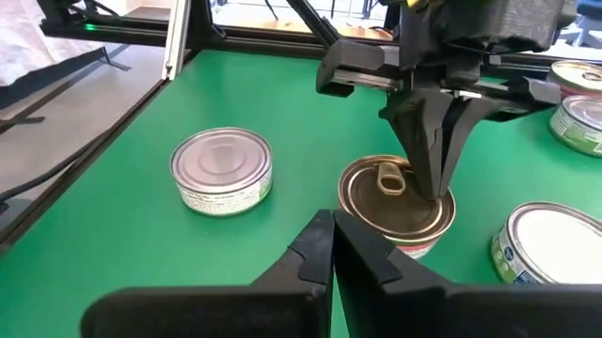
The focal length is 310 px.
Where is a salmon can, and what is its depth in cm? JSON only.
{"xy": [396, 199], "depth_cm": 21.6}
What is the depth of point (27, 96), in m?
1.859
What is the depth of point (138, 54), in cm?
239.5
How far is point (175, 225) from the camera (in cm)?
25.0
